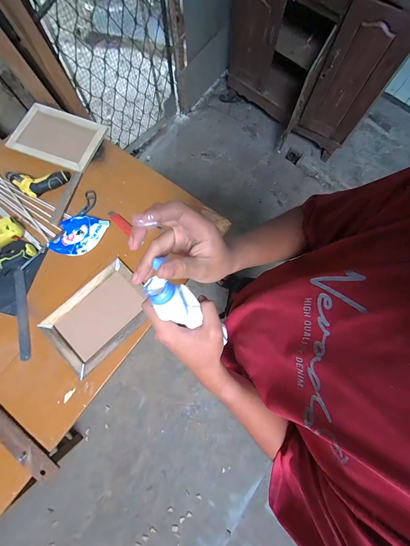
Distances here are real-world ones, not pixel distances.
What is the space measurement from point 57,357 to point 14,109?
976mm

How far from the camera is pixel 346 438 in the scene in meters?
0.226

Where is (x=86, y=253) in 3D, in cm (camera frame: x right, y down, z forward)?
(-37.4, -6.2, 74.0)

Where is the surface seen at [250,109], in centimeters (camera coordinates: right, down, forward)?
(34.8, -124.5, 177.9)

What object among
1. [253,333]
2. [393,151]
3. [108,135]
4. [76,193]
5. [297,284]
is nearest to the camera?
[297,284]

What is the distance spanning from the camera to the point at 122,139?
1.641 m

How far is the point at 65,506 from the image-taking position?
1233 millimetres

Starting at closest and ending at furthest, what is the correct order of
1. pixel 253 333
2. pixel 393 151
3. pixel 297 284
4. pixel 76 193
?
1. pixel 297 284
2. pixel 253 333
3. pixel 76 193
4. pixel 393 151

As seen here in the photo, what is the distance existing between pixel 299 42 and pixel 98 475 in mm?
2661

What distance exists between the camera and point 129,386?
1380 millimetres

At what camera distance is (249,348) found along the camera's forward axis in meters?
0.426

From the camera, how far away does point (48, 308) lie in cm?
71.2

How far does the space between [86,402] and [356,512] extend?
65.0cm

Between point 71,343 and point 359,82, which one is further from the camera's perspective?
point 359,82

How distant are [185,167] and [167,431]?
5.832 feet

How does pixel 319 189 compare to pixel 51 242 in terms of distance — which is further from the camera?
pixel 319 189

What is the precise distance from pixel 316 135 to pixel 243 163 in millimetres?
515

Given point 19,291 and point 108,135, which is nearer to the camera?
point 19,291

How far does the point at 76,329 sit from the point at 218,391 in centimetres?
50.3

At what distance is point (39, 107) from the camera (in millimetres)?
866

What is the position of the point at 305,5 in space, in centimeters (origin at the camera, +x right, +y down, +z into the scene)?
(49.0, -130.3, 113.8)

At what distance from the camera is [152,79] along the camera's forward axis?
148.9cm

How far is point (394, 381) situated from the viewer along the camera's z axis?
0.206m
